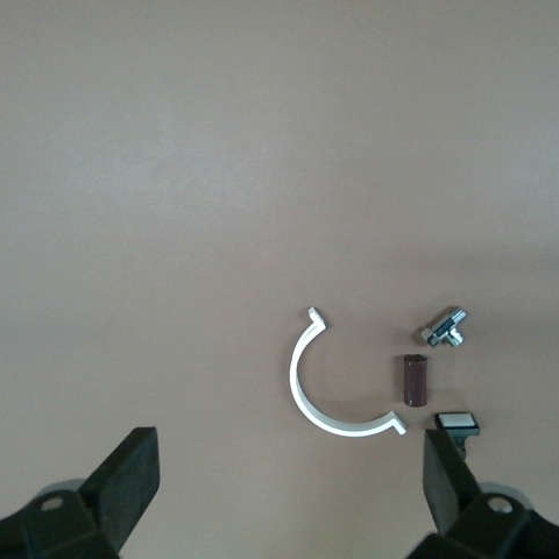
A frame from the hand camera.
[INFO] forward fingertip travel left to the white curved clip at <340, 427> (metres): 0.411
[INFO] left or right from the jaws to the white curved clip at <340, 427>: right
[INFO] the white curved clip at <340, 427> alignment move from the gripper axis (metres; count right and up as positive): (0.037, -0.161)
